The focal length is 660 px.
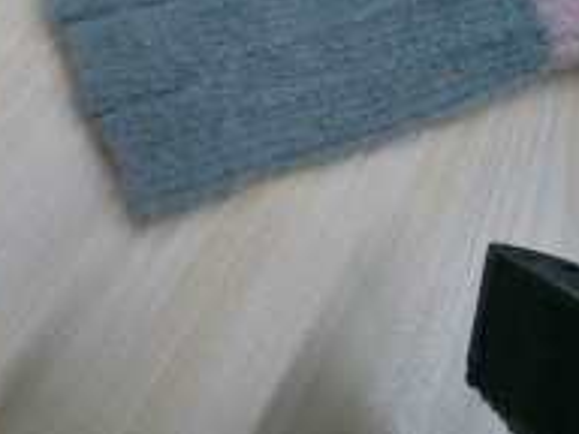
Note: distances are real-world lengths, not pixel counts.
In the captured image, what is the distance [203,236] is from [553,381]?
6.7cm

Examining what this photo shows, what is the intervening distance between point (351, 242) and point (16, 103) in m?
0.076

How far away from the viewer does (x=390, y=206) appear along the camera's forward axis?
0.469 ft

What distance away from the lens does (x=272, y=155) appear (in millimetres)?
136

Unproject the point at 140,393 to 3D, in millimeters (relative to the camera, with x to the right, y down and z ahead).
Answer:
(-27, 31, 113)

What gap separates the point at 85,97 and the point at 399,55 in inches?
2.71

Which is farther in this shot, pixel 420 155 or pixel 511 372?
pixel 420 155

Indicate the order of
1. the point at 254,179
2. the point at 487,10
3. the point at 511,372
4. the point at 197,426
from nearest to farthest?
the point at 511,372 → the point at 197,426 → the point at 254,179 → the point at 487,10

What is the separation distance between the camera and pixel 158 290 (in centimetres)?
12.2

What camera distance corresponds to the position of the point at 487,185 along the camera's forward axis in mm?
151

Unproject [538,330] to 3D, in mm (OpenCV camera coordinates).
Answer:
(30, 14, 87)

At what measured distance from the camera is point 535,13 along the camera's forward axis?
6.32 inches

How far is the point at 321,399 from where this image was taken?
121mm

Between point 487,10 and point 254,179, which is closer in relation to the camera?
point 254,179

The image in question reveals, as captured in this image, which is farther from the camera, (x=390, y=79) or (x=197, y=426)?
(x=390, y=79)

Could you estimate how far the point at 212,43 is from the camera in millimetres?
140

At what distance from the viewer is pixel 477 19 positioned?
6.21 inches

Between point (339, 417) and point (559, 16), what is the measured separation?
10.4cm

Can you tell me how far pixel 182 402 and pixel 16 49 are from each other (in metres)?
0.085

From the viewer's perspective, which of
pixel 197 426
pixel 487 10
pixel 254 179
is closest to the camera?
pixel 197 426

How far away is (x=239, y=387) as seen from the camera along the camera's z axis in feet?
0.389

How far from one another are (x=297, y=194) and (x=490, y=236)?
0.041 m

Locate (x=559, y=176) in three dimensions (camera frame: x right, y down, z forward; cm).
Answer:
(5.8, -0.9, 15.7)
